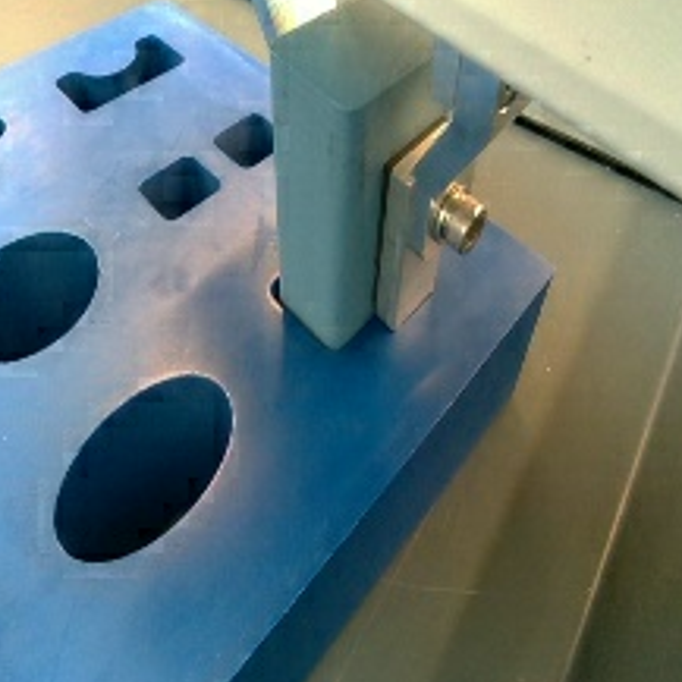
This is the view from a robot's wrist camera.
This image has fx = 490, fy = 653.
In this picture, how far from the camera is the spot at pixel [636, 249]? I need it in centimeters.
roughly 23.0 centimeters
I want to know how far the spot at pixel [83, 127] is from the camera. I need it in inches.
roughly 7.6 inches
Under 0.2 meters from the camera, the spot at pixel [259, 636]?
yep
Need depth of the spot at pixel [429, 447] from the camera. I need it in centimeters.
roughly 12.7 centimeters
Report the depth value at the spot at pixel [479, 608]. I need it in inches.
roughly 5.8 inches
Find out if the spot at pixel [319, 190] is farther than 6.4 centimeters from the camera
yep
